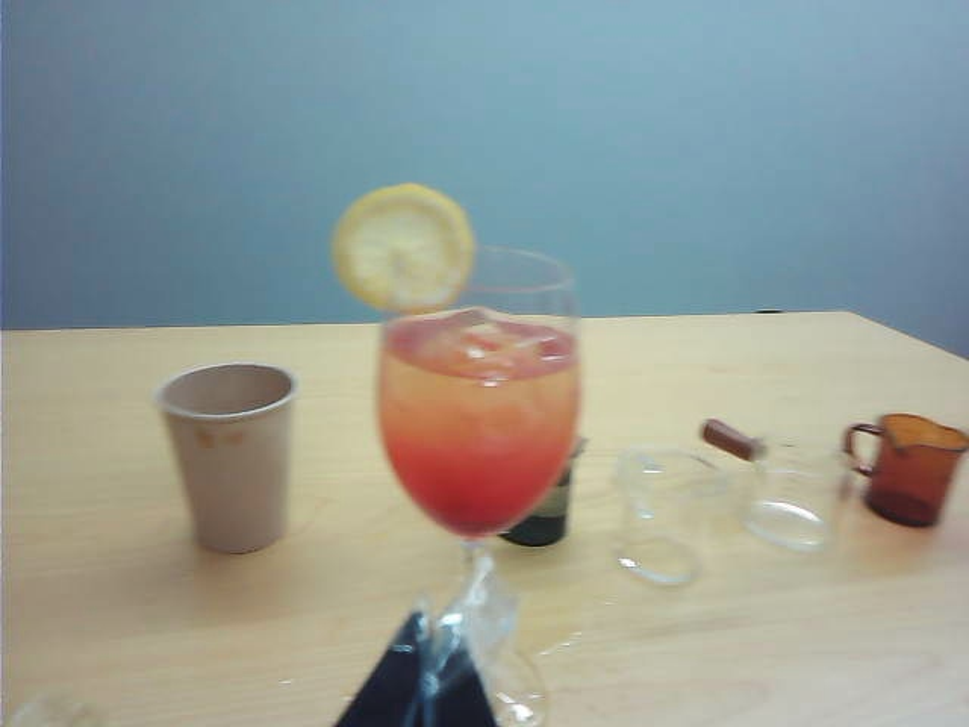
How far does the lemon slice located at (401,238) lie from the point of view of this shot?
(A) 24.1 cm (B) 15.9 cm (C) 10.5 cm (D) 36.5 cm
(A)
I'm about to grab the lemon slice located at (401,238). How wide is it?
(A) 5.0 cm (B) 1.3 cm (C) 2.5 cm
(A)
